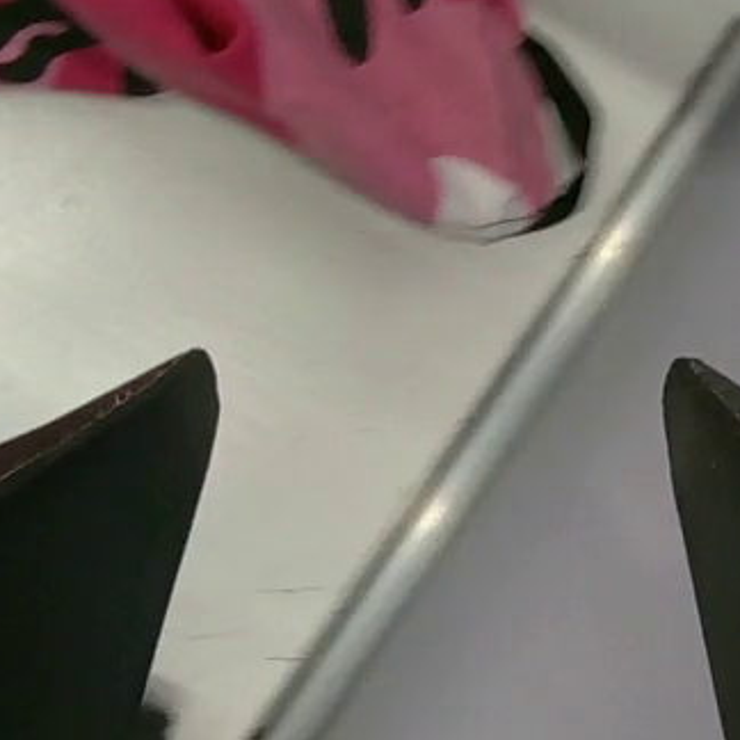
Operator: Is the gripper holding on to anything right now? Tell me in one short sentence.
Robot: No, its jaws are open with nothing gripped between them.
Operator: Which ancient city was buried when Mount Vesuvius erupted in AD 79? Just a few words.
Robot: Pompeii, in Roman Italy
Operator: the metal rail at (499, 430) or the spot at (387, 62) closer to fingers
Robot: The spot at (387, 62).
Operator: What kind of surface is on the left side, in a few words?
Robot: A smooth, whitish surface with scuff marks
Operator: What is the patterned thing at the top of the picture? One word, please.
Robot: Cloth
